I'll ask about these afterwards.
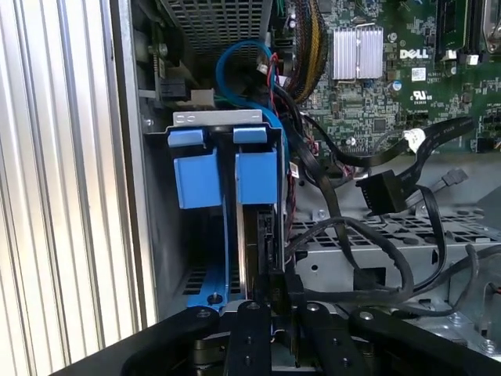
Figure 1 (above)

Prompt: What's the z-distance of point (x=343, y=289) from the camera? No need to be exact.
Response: ~23 cm.

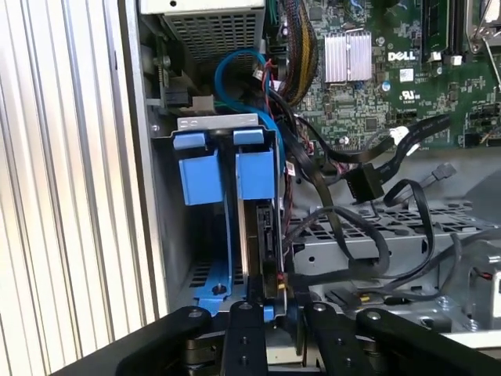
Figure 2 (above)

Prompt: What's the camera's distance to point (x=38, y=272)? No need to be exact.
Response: ~34 cm.

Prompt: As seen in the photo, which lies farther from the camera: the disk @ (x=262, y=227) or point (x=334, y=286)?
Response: Point (x=334, y=286).

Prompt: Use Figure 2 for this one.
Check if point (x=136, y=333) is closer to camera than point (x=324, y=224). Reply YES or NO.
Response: YES.

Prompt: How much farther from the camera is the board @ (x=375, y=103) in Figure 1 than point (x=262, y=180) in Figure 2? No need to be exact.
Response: 11 cm.

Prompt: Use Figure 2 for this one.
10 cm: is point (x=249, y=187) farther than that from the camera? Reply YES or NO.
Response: YES.

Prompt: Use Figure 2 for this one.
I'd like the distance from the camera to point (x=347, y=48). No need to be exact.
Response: ~29 cm.

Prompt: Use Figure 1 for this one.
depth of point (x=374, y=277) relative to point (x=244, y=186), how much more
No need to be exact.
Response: ~7 cm.

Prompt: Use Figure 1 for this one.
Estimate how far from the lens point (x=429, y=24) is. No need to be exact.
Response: ~27 cm.

